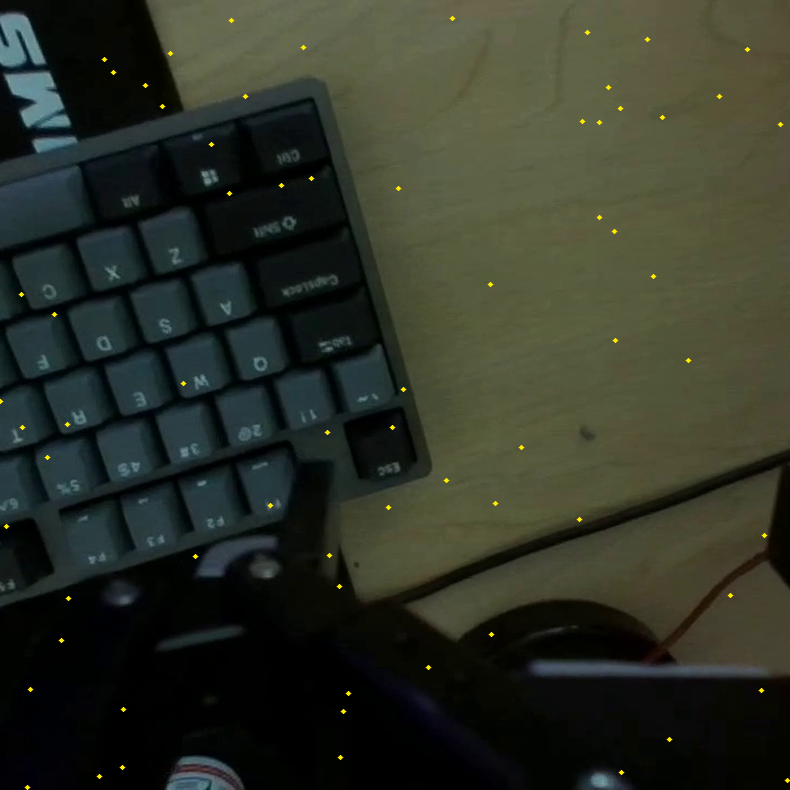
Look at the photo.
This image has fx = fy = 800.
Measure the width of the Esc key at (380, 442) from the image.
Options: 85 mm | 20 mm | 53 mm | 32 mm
20 mm

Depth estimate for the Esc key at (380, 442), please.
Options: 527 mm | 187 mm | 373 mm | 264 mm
264 mm

